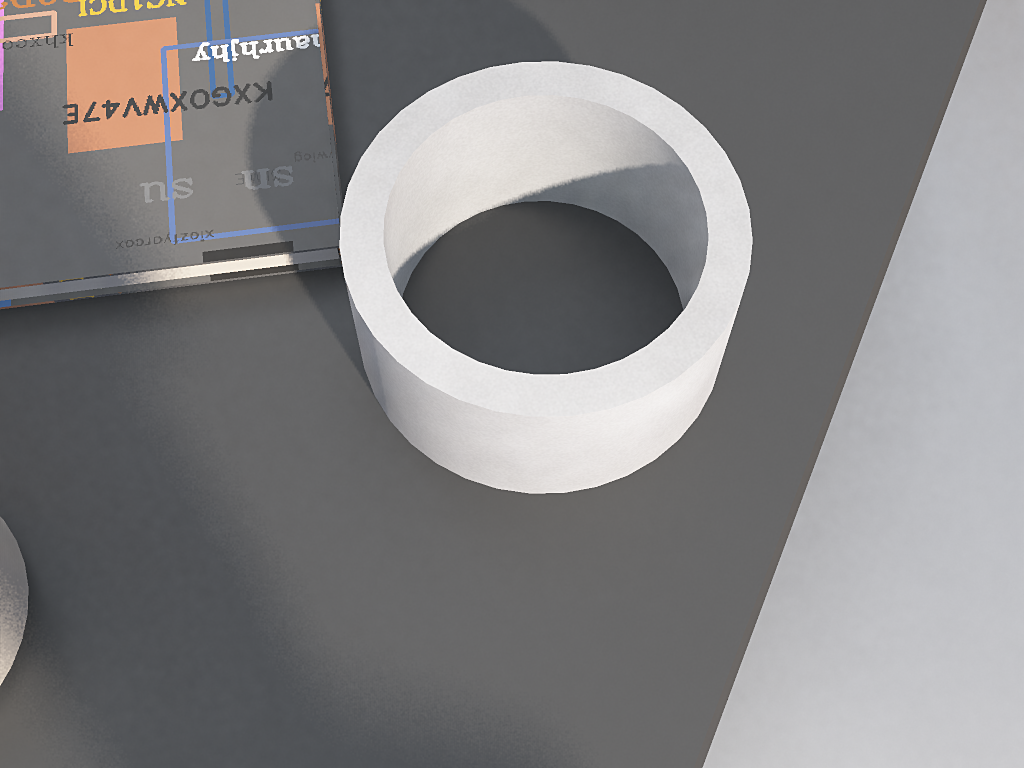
The point at column 142, row 63 has a depth from the camera of thirty-nine centimetres.
Measured from the camera, the point at column 193, row 689 is thirty-three centimetres away.
Out of the point at column 727, row 217 and the point at column 776, row 234, the one further from the camera is the point at column 776, row 234.
Of the pair the point at column 714, row 635 and the point at column 202, row 91, the one farther out is the point at column 202, row 91.
The picture puts the point at column 603, row 469 at a depth of thirty-four centimetres.
The estimated distance from the point at column 727, row 217 to the point at column 202, row 91 is fifteen centimetres.
Going straight from the point at column 193, row 689 to the point at column 776, row 234 covers nineteen centimetres.
